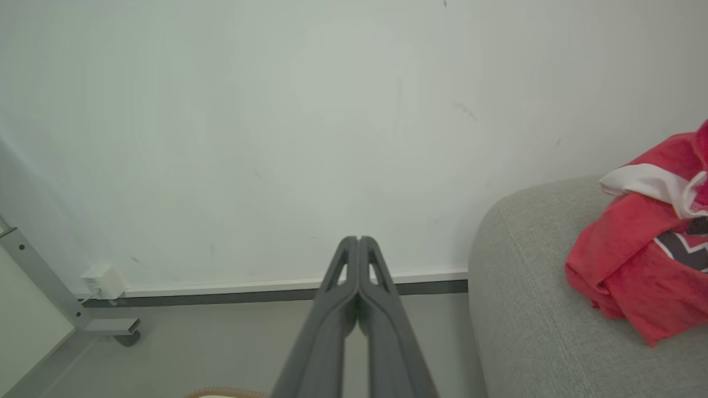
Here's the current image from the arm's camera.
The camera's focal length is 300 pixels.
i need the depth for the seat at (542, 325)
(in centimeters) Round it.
26 centimeters

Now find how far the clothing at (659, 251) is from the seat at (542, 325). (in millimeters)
111 millimeters

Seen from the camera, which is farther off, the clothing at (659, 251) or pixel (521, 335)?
Pixel (521, 335)

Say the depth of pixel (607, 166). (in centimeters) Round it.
54 centimeters

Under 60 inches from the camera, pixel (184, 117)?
Yep

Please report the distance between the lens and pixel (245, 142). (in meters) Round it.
0.64 meters

